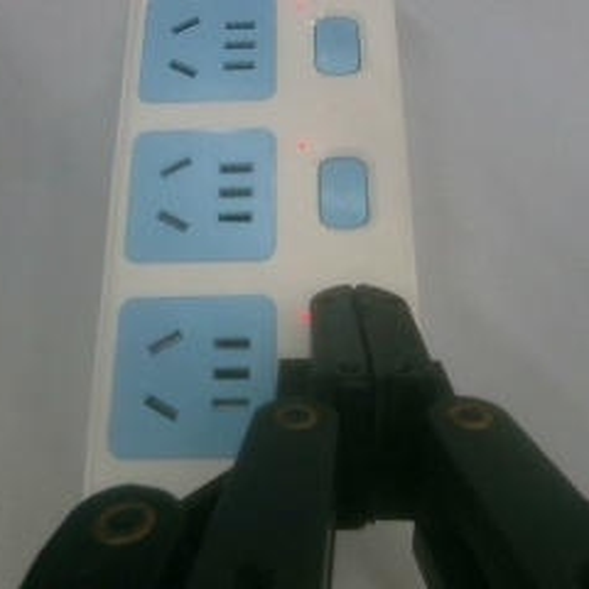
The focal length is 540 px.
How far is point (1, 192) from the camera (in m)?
0.157
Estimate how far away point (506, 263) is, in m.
0.150
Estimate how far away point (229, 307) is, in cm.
11.6
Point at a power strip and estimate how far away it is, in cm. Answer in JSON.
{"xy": [263, 234], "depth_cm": 12.1}
